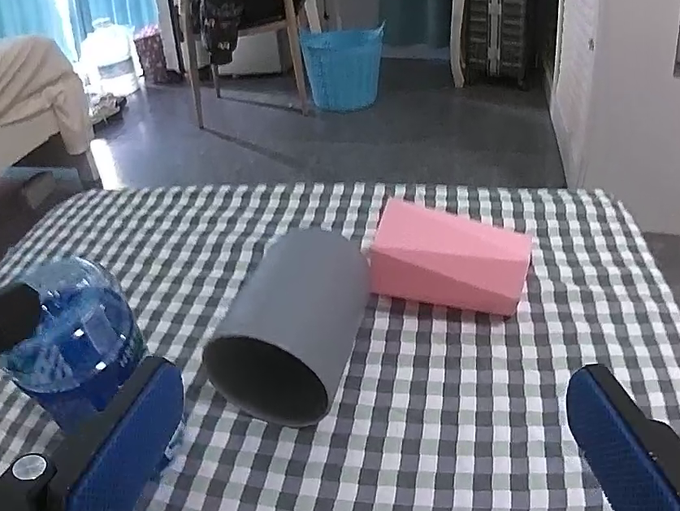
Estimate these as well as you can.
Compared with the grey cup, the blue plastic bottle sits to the left in the photo.
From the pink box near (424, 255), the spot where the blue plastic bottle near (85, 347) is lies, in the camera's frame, 14.8 centimeters to the left, 3.2 centimeters down and 12.6 centimeters back.
